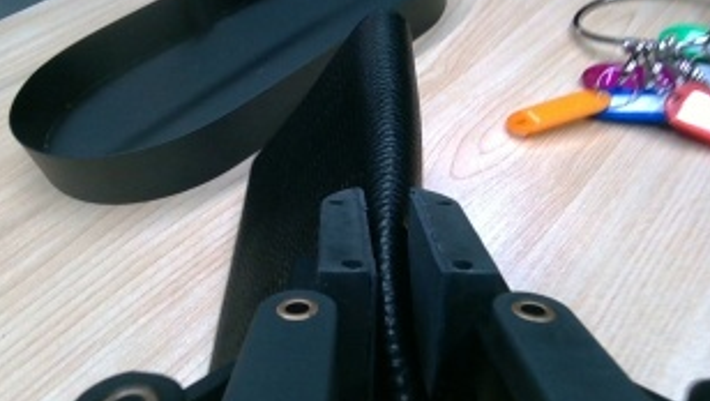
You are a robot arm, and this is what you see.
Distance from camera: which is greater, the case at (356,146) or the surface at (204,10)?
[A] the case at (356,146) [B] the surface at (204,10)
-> [B] the surface at (204,10)
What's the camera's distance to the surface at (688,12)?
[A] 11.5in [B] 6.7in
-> [A] 11.5in
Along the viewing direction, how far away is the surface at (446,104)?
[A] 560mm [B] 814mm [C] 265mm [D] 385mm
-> [C] 265mm
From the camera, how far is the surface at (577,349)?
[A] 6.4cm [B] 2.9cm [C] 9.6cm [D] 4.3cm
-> [A] 6.4cm
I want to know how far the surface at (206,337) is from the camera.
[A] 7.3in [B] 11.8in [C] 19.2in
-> [A] 7.3in
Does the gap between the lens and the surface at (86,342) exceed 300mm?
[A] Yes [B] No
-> [B] No
